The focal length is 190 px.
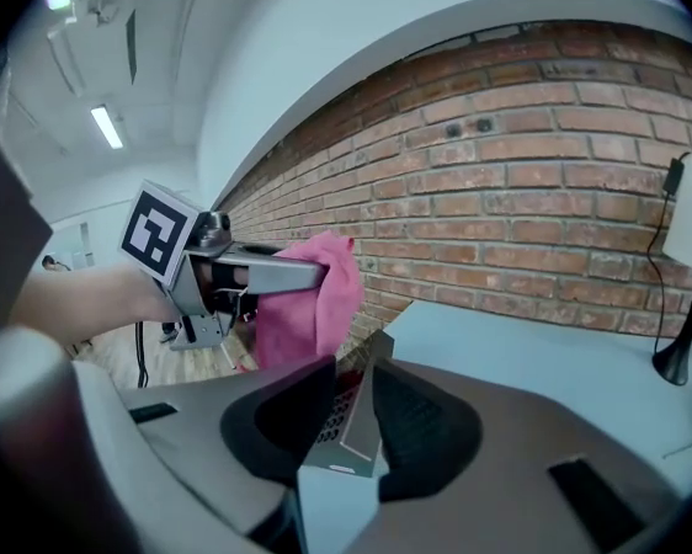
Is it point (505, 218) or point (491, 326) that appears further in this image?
point (491, 326)

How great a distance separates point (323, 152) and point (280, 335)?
0.664 meters

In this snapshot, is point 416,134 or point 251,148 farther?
point 251,148

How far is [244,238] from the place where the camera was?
1566mm

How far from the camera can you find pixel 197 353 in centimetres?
148.3

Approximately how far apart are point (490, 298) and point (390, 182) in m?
0.395

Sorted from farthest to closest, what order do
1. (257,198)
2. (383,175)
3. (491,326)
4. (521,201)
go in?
(257,198), (383,175), (491,326), (521,201)

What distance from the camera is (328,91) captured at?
40.1 centimetres

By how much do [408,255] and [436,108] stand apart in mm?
386

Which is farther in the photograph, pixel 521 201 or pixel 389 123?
pixel 389 123

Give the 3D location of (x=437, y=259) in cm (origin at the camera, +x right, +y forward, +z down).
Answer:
(23.4, 44.0, -4.4)

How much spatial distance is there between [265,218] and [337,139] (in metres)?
0.755

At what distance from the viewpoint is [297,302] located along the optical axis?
0.566ft

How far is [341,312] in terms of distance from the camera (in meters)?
0.166

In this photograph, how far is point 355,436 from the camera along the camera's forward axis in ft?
0.393

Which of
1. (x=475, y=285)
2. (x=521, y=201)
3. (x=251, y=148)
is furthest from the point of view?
(x=251, y=148)

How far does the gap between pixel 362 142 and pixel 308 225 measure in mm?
421

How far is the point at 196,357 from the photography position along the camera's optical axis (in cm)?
143.5

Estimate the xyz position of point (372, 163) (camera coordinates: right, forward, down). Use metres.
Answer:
(0.074, 0.481, -0.333)

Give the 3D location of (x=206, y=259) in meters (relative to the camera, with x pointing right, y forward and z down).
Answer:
(-0.110, 0.129, -0.012)

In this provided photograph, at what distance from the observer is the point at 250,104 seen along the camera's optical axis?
25.20 inches

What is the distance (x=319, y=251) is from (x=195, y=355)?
2.064m

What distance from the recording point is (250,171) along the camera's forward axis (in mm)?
1105
